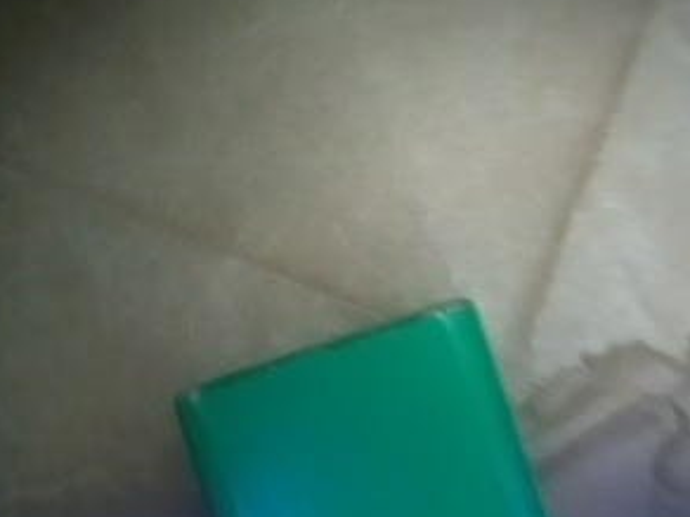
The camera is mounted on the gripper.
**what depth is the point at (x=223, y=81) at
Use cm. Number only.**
9.8

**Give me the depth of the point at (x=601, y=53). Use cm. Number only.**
9.2

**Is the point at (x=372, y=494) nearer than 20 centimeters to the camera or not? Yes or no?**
Yes.

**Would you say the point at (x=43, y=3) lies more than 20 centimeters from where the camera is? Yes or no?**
No.

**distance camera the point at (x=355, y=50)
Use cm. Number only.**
9.6

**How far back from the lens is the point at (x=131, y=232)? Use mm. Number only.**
97

